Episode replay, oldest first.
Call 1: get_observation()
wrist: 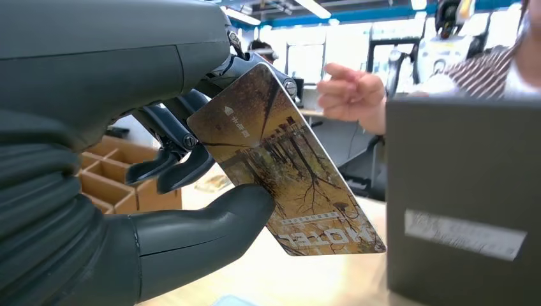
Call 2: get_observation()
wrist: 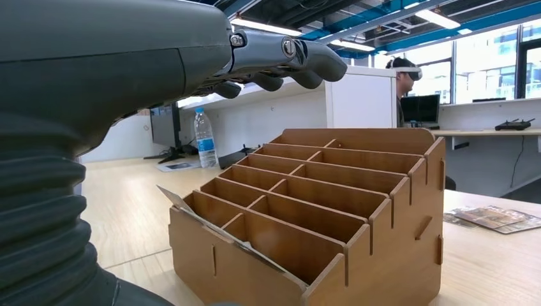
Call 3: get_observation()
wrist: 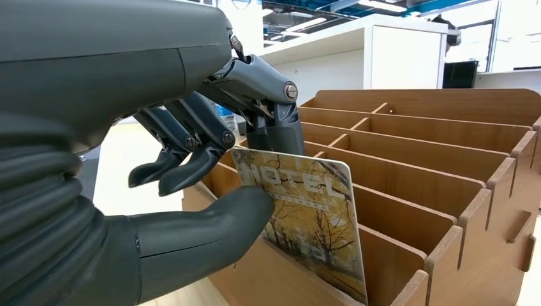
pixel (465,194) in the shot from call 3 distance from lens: 12 cm
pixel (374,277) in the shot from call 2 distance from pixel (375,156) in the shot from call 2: 9 cm
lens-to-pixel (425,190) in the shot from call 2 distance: 19 cm
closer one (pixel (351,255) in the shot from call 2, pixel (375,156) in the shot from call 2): Pixel (351,255) in the shot from call 2
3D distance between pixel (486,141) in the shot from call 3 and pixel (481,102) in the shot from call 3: 3 cm
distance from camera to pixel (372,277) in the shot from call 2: 16 cm
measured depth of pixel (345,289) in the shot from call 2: 14 cm
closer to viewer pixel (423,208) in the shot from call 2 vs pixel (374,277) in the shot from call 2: Pixel (374,277) in the shot from call 2
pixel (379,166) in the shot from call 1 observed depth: 243 cm
